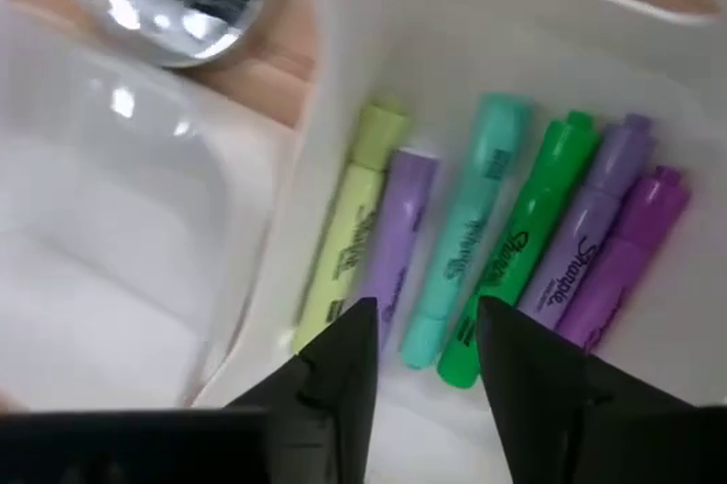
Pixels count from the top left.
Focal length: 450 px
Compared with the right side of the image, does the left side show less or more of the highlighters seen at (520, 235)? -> less
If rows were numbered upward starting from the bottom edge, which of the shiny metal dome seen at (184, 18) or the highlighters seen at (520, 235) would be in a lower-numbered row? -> the highlighters
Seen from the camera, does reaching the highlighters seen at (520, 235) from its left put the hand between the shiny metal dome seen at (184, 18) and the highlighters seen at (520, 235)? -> yes
